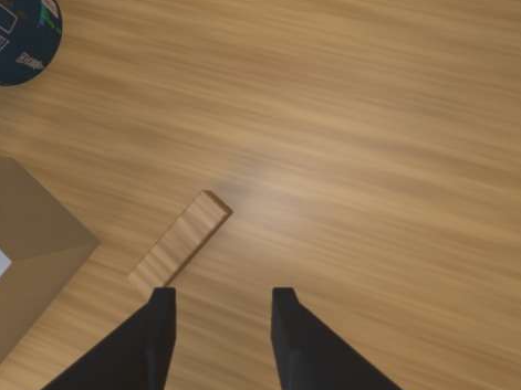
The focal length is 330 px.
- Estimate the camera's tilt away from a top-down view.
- 4°
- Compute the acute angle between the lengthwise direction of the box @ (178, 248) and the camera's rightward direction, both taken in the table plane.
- 48°
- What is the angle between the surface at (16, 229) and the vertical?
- 0°
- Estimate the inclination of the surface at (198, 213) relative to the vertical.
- 90°
